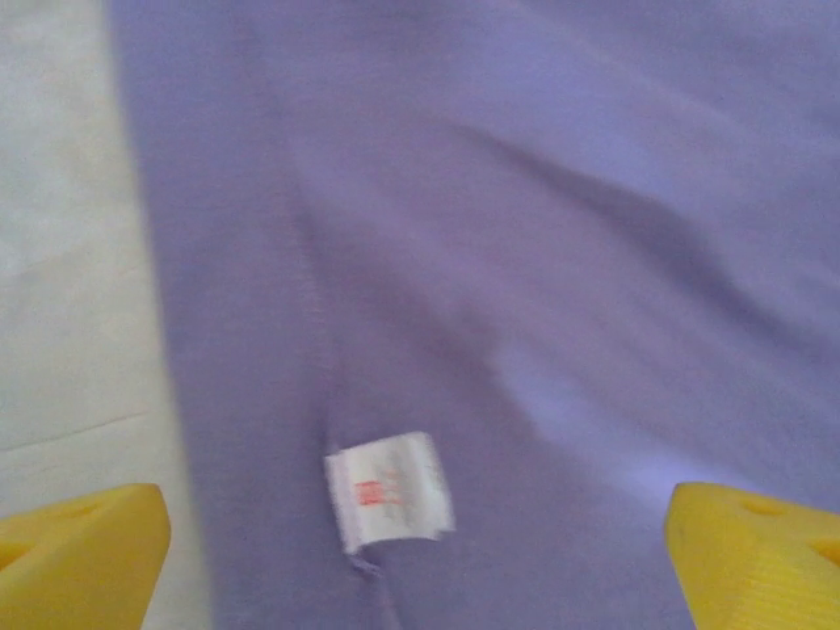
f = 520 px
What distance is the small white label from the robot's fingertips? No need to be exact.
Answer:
8 cm.
